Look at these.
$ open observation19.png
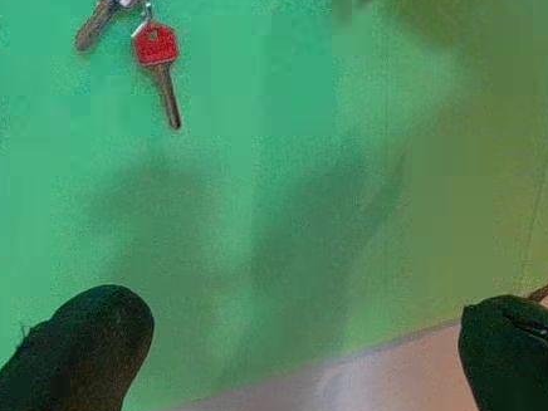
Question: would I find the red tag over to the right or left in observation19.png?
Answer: left

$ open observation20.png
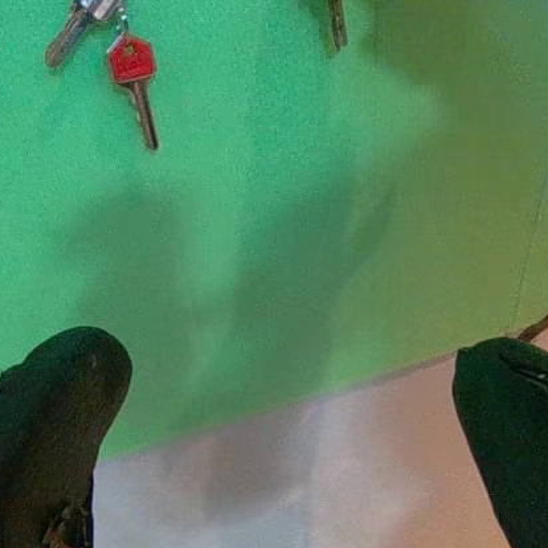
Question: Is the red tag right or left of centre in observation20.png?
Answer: left

